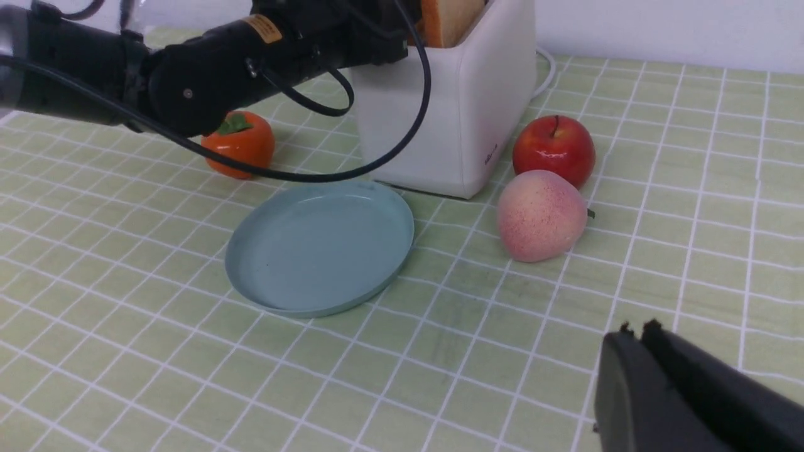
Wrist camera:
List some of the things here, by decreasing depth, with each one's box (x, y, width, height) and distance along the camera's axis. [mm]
- blue-gray plate: [225, 181, 189, 137]; 580 mm
- red apple: [513, 115, 83, 75]; 539 mm
- white box: [350, 0, 188, 199]; 518 mm
- pink peach: [497, 170, 91, 92]; 485 mm

